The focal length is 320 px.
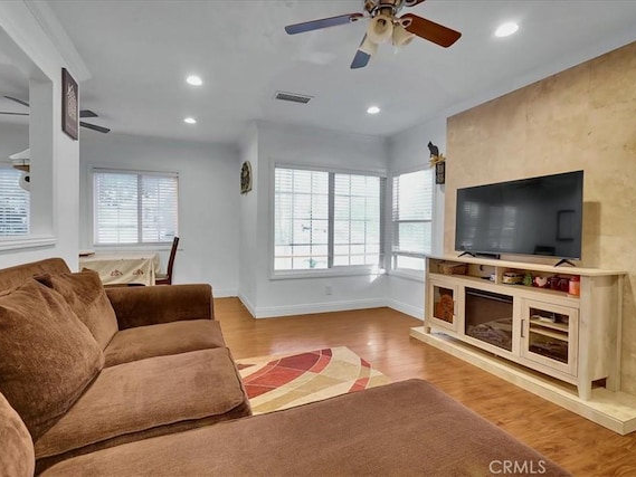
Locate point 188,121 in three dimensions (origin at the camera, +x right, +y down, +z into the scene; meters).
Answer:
(-1.69, -1.52, 4.11)

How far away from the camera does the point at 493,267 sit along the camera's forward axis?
3033 millimetres

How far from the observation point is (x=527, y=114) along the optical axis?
2.88 meters

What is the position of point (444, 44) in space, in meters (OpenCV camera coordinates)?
(0.73, -1.14, 1.89)

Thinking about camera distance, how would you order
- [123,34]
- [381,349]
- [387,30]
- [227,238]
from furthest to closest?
[227,238]
[381,349]
[123,34]
[387,30]

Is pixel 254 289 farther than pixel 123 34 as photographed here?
Yes

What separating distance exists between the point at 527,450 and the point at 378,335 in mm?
2639

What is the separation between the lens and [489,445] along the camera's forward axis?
0.93m

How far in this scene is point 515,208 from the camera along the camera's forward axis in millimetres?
2747

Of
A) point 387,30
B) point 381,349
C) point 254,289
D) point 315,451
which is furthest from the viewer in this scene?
point 254,289

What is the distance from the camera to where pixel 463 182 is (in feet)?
11.4

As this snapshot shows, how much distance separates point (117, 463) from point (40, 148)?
7.60ft

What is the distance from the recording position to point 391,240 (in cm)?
481

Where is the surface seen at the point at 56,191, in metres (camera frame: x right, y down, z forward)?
(-1.90, -0.34, 2.28)

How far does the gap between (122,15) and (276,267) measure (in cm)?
301

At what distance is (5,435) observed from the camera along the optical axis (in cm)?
71

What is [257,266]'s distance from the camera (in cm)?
419

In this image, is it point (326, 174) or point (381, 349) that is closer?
point (381, 349)

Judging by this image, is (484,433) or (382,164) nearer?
(484,433)

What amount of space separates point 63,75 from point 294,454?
3026 millimetres

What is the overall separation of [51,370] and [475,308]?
3.00 meters

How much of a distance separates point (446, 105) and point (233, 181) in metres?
3.42

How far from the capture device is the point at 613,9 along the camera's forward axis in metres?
2.03
